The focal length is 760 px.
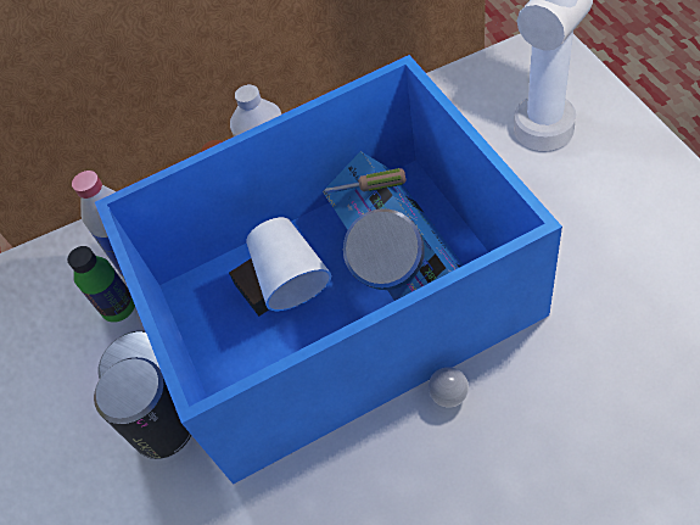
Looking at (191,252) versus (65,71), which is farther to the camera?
(65,71)

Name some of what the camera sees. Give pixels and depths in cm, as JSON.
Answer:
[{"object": "screwdriver", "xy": [374, 182], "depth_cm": 87.8}, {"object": "cup", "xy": [284, 263], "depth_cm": 84.0}, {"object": "can", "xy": [384, 249], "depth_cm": 80.3}]

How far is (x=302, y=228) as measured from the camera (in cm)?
98.9

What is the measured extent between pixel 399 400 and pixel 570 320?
0.214m

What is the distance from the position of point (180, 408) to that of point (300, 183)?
1.213 ft

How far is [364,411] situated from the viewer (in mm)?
828

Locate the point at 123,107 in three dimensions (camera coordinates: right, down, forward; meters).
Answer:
(-0.371, -0.253, 1.241)

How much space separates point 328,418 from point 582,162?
47.5cm

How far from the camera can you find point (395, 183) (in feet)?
2.888

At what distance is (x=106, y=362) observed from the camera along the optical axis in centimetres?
87.9

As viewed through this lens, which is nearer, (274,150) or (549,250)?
(549,250)

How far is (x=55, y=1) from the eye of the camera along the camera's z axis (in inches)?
41.97

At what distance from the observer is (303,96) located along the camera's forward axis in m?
1.381

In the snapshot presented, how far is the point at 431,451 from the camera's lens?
2.625 ft

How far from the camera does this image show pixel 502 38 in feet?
6.739

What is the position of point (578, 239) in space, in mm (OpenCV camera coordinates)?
(277, -28, 922)

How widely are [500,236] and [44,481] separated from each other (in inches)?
22.95

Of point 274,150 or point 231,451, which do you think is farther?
point 274,150
